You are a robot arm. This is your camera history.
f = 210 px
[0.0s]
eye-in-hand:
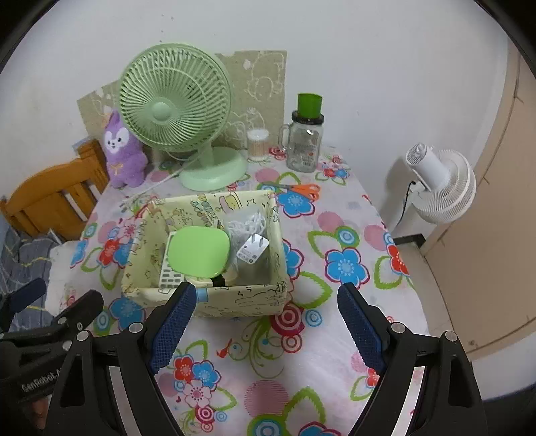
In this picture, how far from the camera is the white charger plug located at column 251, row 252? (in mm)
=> approx. 272 millimeters
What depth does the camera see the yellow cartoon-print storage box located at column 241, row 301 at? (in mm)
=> approx. 213 millimeters
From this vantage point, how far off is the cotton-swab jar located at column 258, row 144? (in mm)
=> approx. 477 millimeters
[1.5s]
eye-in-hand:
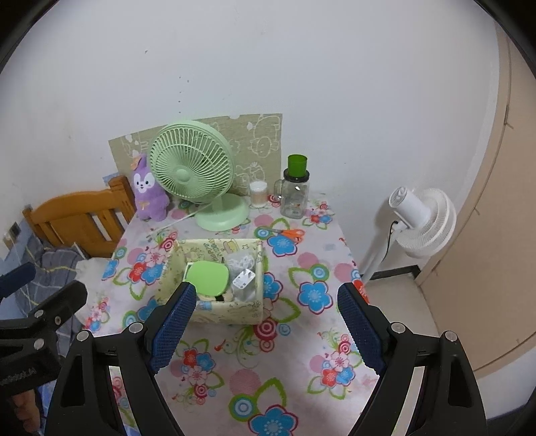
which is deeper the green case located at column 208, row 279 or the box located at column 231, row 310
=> the green case
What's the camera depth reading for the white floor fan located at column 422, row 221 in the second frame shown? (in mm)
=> approx. 591 millimeters
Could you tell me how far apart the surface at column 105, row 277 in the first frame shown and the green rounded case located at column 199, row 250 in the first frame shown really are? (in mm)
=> approx. 231 millimeters
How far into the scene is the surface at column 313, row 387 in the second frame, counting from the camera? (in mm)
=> approx. 289 millimeters
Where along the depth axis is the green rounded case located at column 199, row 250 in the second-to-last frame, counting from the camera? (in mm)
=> approx. 275 millimeters
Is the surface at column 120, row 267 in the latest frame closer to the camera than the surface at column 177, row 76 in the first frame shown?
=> no
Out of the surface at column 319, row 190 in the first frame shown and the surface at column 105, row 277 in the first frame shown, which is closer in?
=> the surface at column 105, row 277 in the first frame shown
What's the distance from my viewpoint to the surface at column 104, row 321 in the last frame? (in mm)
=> approx. 362 millimeters
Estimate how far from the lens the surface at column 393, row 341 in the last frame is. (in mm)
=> approx. 64 millimeters
